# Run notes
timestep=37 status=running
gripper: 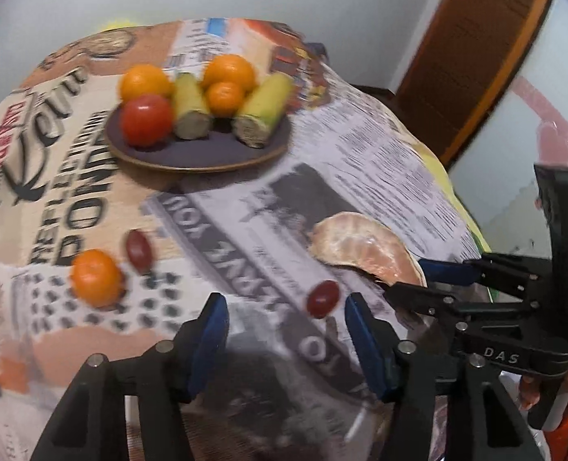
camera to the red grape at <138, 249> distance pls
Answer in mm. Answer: 133 millimetres
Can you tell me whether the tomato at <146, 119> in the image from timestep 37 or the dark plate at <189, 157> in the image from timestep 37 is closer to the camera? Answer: the tomato
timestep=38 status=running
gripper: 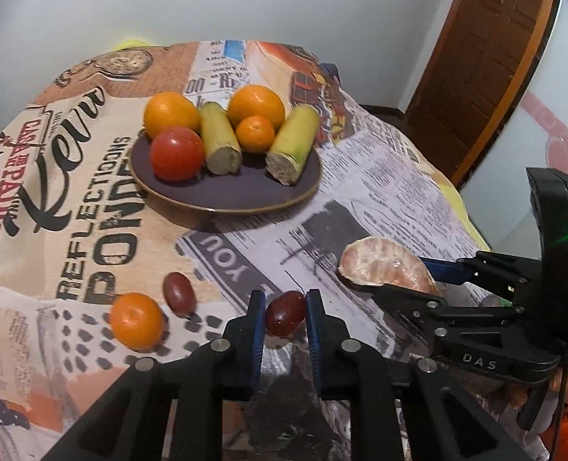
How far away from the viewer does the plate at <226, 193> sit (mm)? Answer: 211 millimetres
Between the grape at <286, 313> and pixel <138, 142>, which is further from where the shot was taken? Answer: pixel <138, 142>
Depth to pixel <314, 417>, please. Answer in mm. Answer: 112 millimetres
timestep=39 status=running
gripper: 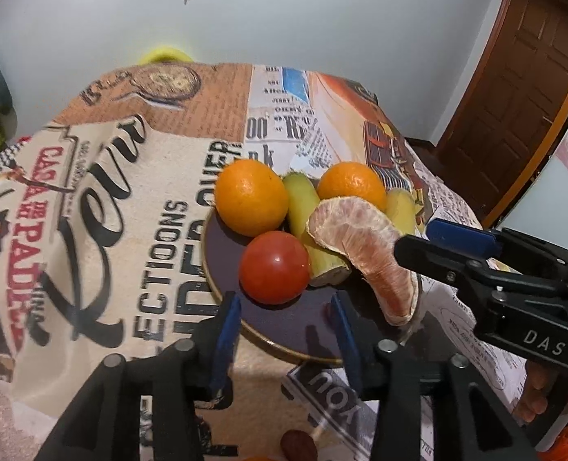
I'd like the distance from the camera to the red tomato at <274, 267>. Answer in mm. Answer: 149 millimetres
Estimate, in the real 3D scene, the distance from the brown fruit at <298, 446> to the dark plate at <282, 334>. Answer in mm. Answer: 74 millimetres
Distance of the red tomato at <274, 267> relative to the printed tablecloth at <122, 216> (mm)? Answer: 155 millimetres
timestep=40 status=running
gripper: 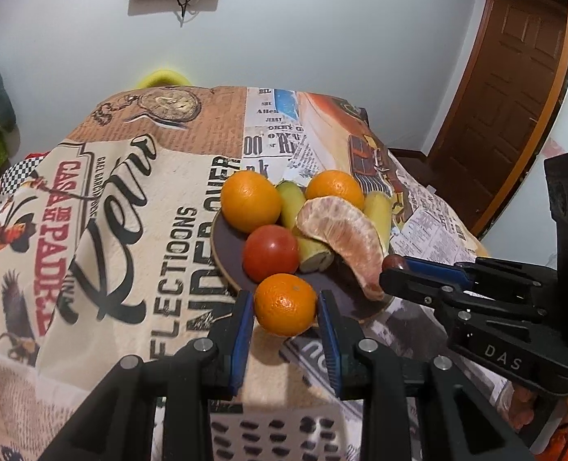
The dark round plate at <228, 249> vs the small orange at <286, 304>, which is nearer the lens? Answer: the small orange
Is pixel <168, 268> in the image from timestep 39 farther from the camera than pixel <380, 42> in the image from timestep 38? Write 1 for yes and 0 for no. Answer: 0
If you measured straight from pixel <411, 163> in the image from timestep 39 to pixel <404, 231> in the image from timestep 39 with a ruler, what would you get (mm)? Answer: 248 millimetres
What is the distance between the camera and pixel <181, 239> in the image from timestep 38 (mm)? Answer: 180 millimetres
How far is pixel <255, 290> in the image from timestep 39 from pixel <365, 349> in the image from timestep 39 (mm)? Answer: 89 millimetres
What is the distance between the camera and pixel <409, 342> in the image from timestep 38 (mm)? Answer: 161 millimetres
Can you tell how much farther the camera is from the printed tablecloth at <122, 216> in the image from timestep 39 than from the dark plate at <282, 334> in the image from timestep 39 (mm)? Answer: 49 millimetres
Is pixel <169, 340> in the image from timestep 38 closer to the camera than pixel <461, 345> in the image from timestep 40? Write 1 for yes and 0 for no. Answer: 0
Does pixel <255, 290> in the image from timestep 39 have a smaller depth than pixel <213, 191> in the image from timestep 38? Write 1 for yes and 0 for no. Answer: 1
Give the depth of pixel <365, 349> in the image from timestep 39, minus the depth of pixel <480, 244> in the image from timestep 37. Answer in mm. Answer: -173 millimetres
